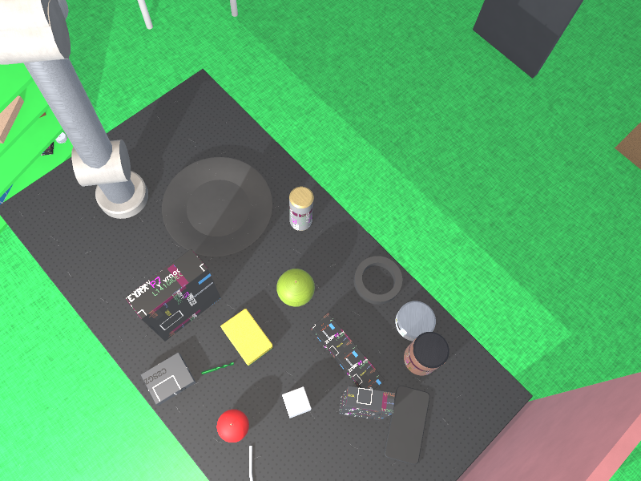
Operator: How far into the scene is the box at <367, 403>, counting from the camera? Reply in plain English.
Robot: Roughly 1.02 m from the viewpoint.
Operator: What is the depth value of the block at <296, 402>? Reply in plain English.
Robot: Estimated at 1.15 m.
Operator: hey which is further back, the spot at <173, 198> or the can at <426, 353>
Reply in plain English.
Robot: The spot at <173, 198> is the more distant one.
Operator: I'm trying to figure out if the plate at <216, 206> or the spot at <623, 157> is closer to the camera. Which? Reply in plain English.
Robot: The plate at <216, 206> is closer to the camera.
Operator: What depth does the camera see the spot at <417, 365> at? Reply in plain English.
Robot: It's about 1.15 m away.
